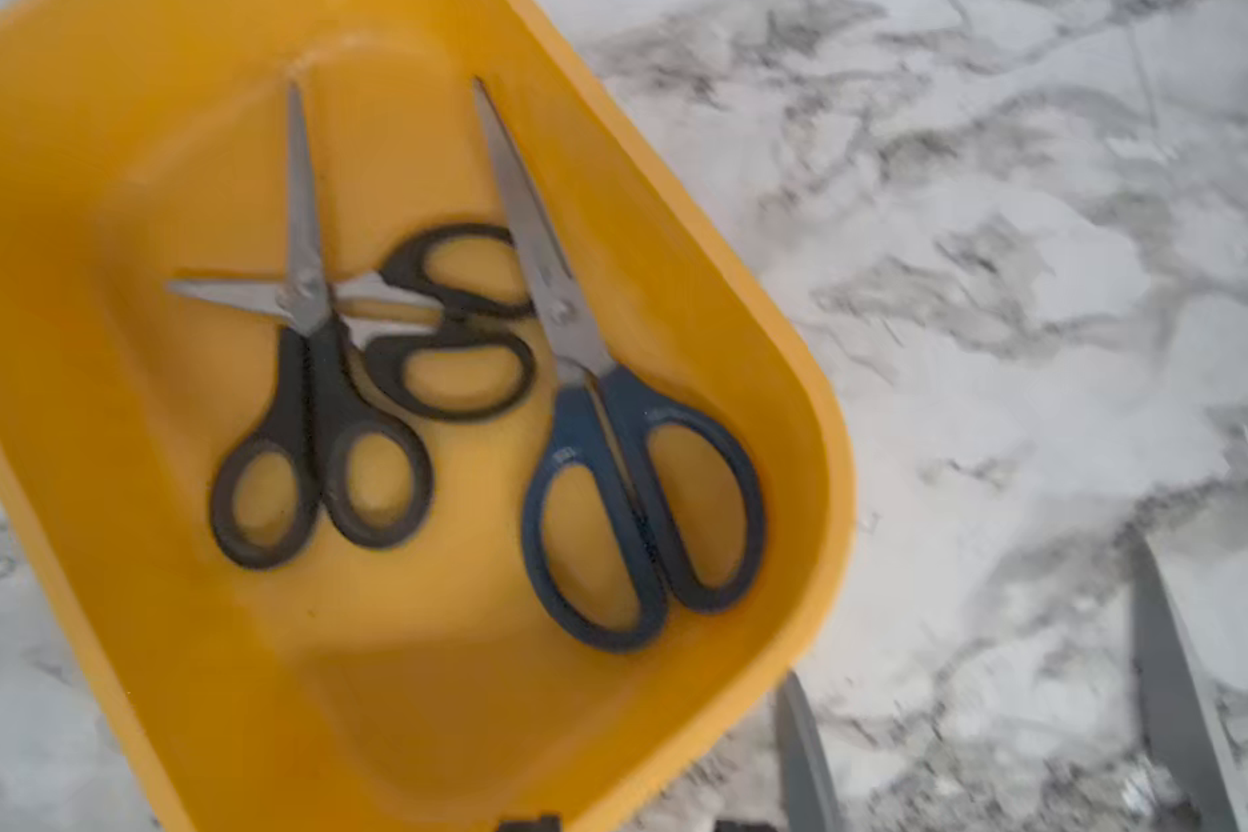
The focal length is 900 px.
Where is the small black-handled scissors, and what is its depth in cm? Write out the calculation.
Pixel: (451, 320)
Endpoints: (407, 238), (489, 418)
Size in the image = √((489 - 407)² + (418 - 238)²) = 198 px
Real size ≈ 6.0 cm
Depth = focal length · real size / size in the image = 900 · 6.0 / 198 = 27.3 cm
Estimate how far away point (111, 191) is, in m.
0.29
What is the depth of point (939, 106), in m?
0.29
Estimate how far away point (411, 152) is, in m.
0.29
